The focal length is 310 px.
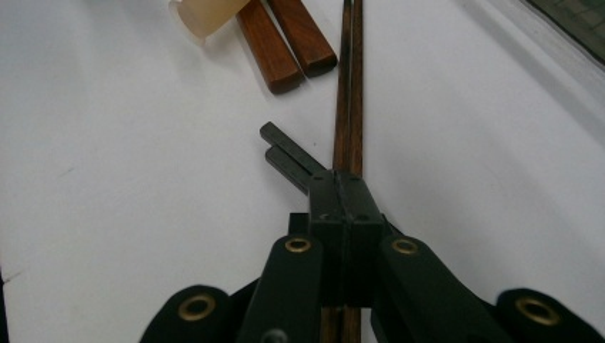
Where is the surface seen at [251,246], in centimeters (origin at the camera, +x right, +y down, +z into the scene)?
(-1.9, 2.8, 11.6)

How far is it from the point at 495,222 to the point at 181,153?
0.421 ft

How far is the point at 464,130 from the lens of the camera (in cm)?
13.0

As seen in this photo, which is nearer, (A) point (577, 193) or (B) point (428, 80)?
(A) point (577, 193)

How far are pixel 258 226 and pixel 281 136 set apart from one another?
39mm

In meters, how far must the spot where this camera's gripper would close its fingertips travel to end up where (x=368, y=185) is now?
0.021

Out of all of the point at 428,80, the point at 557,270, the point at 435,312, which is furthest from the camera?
the point at 428,80

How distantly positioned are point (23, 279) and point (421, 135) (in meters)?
0.165

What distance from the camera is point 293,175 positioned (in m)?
0.122

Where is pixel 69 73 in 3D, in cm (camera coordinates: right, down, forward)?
(-11.7, -5.0, 15.5)

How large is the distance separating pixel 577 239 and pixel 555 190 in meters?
0.019

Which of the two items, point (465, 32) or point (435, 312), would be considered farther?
point (465, 32)

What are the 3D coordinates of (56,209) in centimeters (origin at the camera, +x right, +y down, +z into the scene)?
(-10.1, 1.5, 12.6)

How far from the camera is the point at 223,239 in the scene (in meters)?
0.118

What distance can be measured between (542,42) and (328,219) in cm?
14.9

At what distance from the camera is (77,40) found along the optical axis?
163 millimetres

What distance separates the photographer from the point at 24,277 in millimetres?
116

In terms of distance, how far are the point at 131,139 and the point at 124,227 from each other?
1.59 inches

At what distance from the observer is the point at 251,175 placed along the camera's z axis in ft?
0.418

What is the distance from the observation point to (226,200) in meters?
0.124

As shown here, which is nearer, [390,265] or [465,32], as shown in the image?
[390,265]

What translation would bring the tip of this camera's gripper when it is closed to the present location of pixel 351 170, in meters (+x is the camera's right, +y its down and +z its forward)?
(0.011, -0.009, 0.009)

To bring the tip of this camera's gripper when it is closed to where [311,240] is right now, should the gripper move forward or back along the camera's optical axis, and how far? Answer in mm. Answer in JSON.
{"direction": "back", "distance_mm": 44}

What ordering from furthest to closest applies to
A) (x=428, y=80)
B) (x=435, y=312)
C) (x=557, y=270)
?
1. (x=428, y=80)
2. (x=557, y=270)
3. (x=435, y=312)

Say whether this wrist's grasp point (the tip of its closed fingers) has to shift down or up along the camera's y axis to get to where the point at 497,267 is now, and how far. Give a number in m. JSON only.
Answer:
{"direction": "down", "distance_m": 0.025}

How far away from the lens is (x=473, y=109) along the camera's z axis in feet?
0.439

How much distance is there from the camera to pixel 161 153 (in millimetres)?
134
